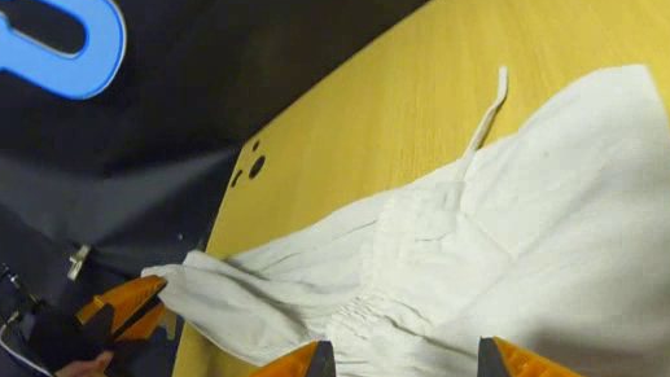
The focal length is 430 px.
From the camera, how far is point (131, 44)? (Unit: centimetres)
60.5 centimetres

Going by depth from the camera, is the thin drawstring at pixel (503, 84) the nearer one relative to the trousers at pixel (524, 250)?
no

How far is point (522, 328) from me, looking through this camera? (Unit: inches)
7.8 inches

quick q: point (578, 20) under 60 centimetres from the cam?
yes

